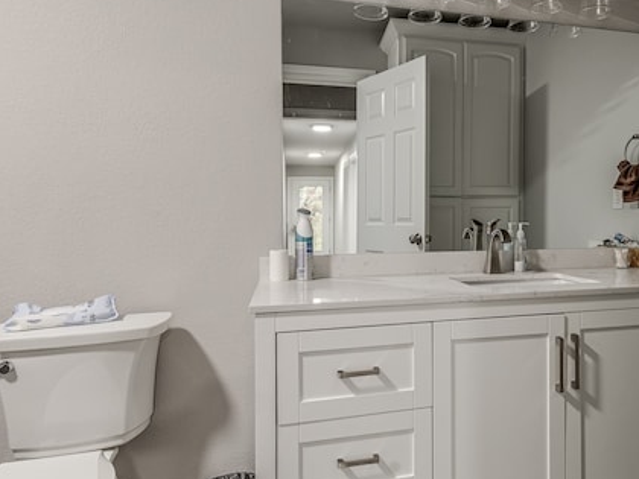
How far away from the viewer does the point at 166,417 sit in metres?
1.77

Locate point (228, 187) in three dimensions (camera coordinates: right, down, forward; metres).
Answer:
(-0.31, -0.18, 1.77)

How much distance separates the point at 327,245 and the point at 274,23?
810mm

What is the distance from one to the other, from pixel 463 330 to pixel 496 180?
80 cm

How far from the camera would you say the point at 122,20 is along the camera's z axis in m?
1.69

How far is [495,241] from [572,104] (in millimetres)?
697

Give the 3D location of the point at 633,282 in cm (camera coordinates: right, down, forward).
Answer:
(101, 14, 154)

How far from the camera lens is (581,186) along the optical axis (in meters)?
2.00

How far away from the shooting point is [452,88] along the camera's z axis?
1.89m

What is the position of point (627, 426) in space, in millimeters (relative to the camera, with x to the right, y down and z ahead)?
(937, 568, 1472)

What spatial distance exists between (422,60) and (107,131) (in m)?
1.14

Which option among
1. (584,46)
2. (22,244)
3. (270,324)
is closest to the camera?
(270,324)

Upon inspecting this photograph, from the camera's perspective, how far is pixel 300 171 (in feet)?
5.96

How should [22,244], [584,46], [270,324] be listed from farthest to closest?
1. [584,46]
2. [22,244]
3. [270,324]

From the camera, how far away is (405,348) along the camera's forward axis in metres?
1.36

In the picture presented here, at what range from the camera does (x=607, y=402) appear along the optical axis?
1.46 meters

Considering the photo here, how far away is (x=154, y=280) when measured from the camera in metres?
1.75

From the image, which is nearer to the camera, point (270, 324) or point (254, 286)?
point (270, 324)

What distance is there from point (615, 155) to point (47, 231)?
2.19m

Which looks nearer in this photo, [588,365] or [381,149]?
[588,365]

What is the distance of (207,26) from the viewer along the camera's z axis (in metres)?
1.73

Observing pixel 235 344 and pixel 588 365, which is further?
pixel 235 344

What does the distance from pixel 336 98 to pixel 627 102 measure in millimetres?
1279
